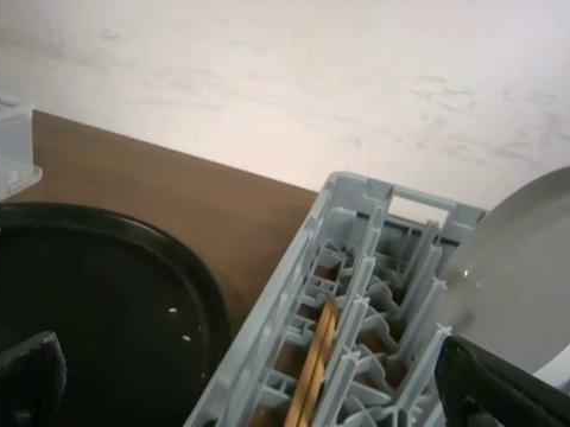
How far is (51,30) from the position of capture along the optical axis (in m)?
0.67

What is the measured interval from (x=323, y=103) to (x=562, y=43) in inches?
11.45

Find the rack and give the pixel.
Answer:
(266, 338)

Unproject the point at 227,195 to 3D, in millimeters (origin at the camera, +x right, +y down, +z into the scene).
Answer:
(-88, -28, 574)

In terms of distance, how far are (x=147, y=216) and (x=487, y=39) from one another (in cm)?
48.2

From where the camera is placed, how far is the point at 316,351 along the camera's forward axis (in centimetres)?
30.3

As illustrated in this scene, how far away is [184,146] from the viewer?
68.9cm

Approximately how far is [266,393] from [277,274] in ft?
0.29

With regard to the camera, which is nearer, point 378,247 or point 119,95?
point 378,247

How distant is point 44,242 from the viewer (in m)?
0.38

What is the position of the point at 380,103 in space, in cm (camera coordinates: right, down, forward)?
(13.6, -15.9, 57.1)

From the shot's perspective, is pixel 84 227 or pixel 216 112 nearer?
pixel 84 227

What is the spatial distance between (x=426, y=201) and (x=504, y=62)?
222mm

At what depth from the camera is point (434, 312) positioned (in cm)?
30.9

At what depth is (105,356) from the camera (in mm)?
282

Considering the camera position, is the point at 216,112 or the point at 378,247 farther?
the point at 216,112

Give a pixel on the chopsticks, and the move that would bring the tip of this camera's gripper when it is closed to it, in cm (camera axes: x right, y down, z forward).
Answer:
(316, 349), offset (3.4, 7.2, 21.1)

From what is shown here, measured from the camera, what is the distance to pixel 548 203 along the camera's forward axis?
0.31m

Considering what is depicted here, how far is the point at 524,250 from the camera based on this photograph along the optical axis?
0.31m
